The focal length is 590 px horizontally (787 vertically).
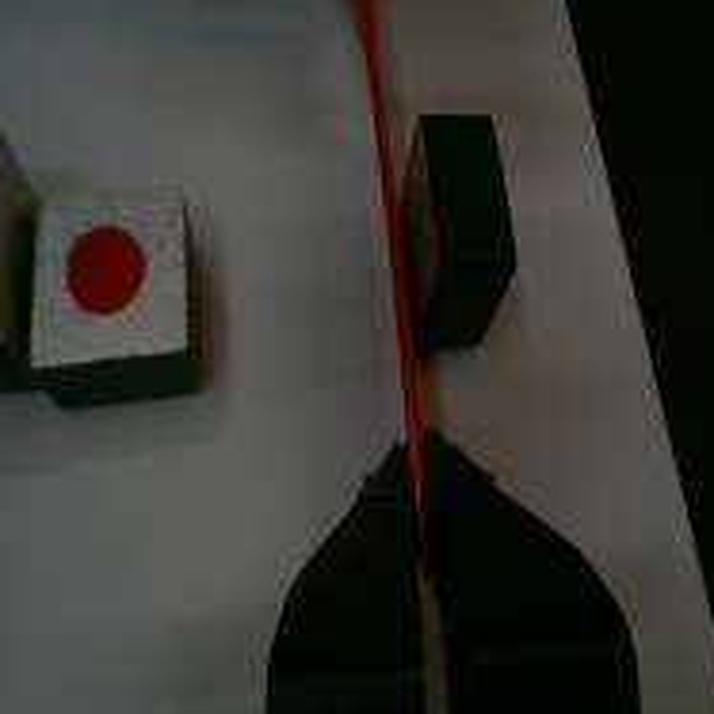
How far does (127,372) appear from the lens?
0.416 feet

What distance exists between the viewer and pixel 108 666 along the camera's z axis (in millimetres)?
123

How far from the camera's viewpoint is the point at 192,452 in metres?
0.137

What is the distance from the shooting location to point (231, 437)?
0.453ft

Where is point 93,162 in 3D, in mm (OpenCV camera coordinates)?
(-67, -37, 157)

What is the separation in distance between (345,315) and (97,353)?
0.185 feet

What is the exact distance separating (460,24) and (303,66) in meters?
0.049

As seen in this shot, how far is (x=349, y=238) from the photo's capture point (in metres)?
0.155

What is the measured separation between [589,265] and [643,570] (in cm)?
6.1

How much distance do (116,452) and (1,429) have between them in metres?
0.025

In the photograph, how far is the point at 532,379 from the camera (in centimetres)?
14.6

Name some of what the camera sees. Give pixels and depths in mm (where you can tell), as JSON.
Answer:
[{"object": "dark block", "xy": [456, 215], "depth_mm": 124}, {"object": "blade", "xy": [383, 131]}]

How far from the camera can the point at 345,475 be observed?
0.449 feet

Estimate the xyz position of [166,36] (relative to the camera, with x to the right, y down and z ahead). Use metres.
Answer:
(-0.052, -0.066, 0.169)

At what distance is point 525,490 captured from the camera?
0.138 metres
